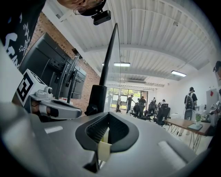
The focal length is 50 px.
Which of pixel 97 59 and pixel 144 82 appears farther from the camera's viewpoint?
pixel 144 82

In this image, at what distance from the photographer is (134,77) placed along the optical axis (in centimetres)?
323.8

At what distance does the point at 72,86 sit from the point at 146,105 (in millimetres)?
5317

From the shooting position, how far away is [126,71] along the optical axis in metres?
2.663

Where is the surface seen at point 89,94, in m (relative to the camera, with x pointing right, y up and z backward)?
(-0.947, -0.325, -2.296)

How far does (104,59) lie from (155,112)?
372.6 centimetres

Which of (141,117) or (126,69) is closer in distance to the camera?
(141,117)

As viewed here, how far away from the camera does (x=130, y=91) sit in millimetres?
4623

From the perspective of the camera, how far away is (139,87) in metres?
4.346

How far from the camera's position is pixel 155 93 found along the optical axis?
3997 millimetres

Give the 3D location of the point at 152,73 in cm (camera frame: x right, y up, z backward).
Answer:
(223.0, 74.6, -229.6)

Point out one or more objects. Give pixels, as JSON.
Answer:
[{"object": "black pivot housing", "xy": [96, 98]}]

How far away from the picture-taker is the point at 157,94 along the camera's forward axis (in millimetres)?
3857

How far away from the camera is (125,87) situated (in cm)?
464.1

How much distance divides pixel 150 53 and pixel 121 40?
1102mm

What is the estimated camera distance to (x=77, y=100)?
1.583m

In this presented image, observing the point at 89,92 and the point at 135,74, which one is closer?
the point at 89,92

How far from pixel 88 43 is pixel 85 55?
42.9cm
